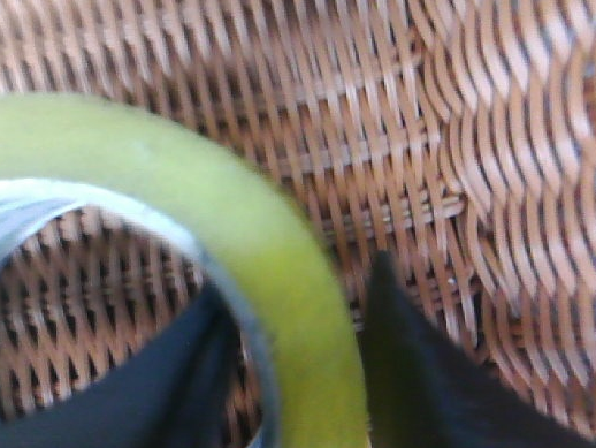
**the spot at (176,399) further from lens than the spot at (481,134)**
no

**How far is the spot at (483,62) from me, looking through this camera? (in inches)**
5.0 inches

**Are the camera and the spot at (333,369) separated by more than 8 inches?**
no

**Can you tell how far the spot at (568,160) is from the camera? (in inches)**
4.4 inches

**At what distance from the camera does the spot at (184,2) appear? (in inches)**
5.9 inches

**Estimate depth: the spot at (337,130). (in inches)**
5.8 inches

